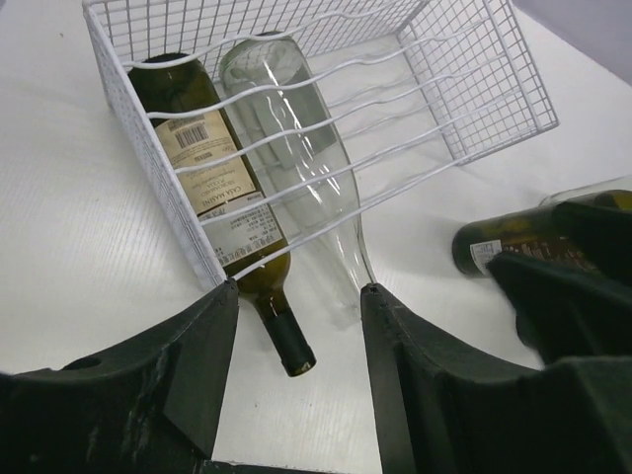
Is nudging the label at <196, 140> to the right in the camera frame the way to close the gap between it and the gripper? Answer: yes
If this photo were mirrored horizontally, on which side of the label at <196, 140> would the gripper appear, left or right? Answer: left
